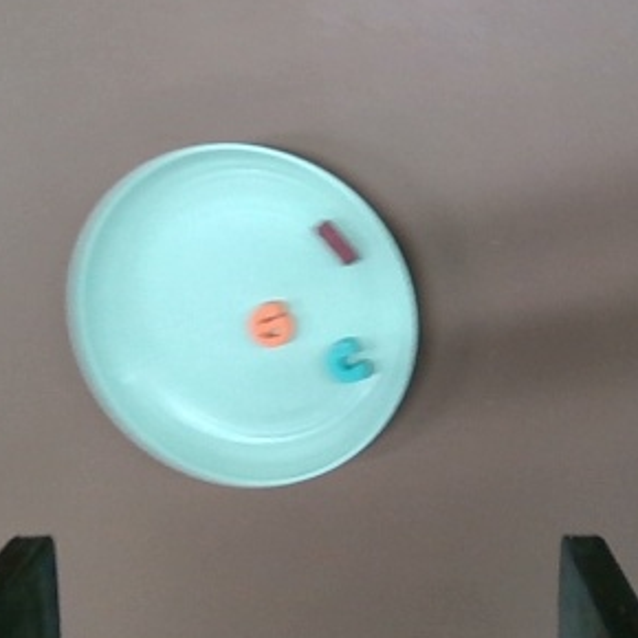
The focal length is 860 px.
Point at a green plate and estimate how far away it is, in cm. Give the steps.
Position in the image: (205, 238)
Opposite edges: (69, 315), (416, 315)
Apparent size = 416 - 69 = 347 px
Physical size ≈ 19.9 cm
Distance = focal length * physical size / apparent size = 860 * 19.9 / 347 = 49.3 cm
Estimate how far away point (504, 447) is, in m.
0.485
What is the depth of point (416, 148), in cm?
46.1
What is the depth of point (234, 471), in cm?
49.3
